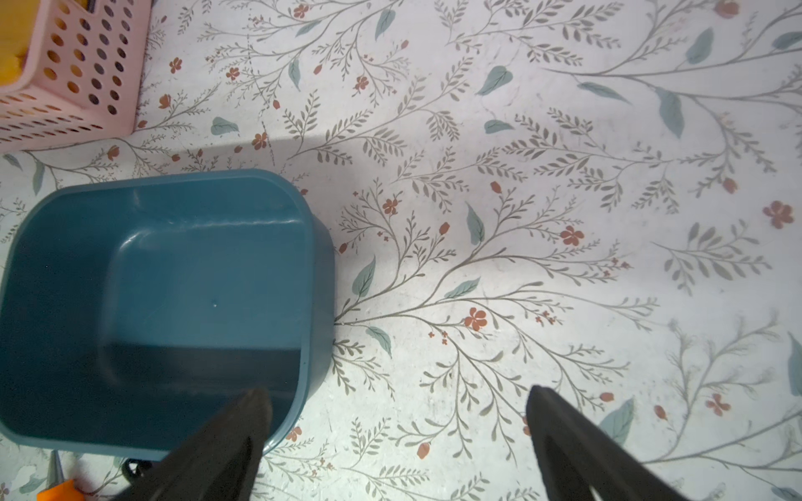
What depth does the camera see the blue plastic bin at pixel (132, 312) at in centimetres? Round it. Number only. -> 26
